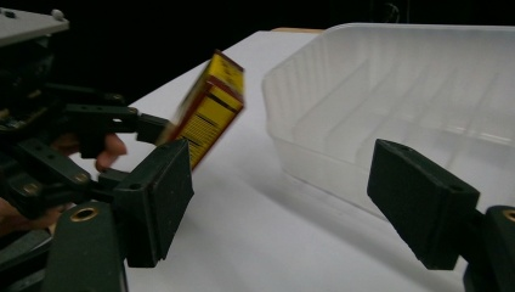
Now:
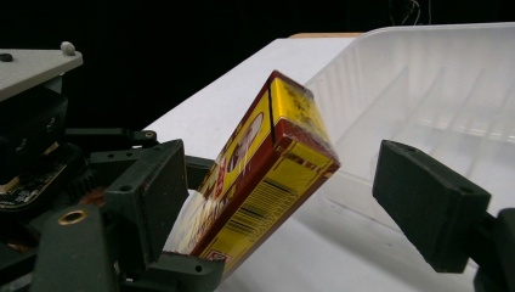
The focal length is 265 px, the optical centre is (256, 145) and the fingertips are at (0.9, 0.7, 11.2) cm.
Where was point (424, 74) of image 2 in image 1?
[382, 67]
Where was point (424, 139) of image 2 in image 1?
[376, 125]
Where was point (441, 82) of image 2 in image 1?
[396, 75]
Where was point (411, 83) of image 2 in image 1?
[371, 74]
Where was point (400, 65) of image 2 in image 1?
[362, 57]
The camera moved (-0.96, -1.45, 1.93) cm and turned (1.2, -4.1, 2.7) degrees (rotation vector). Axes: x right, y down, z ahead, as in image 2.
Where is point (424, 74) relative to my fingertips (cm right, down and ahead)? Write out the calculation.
In image 1: (382, 67)
Lens distortion: small
With the camera's turn undone = (382, 67) rotated by (-1.2, 4.1, -2.7) degrees = (401, 64)
Shift in x = 401 − 424 = -23 px
Pixels from centre = 401 − 256 = 145 px
Depth = (focal length × move right − pixels from centre × move ahead) ÷ shift = (265 × (-0.96) − 145 × 1.93) ÷ (-23) = (-254.4 − 279.85) ÷ (-23) = -534.25 ÷ (-23) = 23.2 cm
Right of the camera = (x − centre x) × depth ÷ focal length = (424 − 256) × 23.2 ÷ 265 = 14.7 cm
Down from the camera = (y − centre y) × depth ÷ focal length = (74 − 145) × 23.2 ÷ 265 = -6.2 cm
From the fingertips = (right, down, depth) − fingertips = (14.7, -6.2, 23.2) − (0.9, 0.7, 11.2) = (13.8, -6.9, 12.0) cm
Between the fingers? no
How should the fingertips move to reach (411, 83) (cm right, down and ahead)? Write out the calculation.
In image 1: (371, 74)
Lens distortion: small
With the camera's turn undone = (371, 74) rotated by (-1.2, 4.1, -2.7) degrees = (390, 72)
Shift in x = 390 − 411 = -21 px
Pixels from centre = 390 − 256 = 134 px
Depth = (focal length × move right − pixels from centre × move ahead) ÷ shift = (265 × (-0.96) − 134 × 1.93) ÷ (-21) = (-254.4 − 258.62) ÷ (-21) = -513.02 ÷ (-21) = 24.4 cm
Right of the camera = (x − centre x) × depth ÷ focal length = (411 − 256) × 24.4 ÷ 265 = 14.3 cm
Down from the camera = (y − centre y) × depth ÷ focal length = (83 − 145) × 24.4 ÷ 265 = -5.7 cm
From the fingertips = (right, down, depth) − fingertips = (14.3, -5.7, 24.4) − (0.9, 0.7, 11.2) = (13.4, -6.4, 13.2) cm
Between the fingers? no
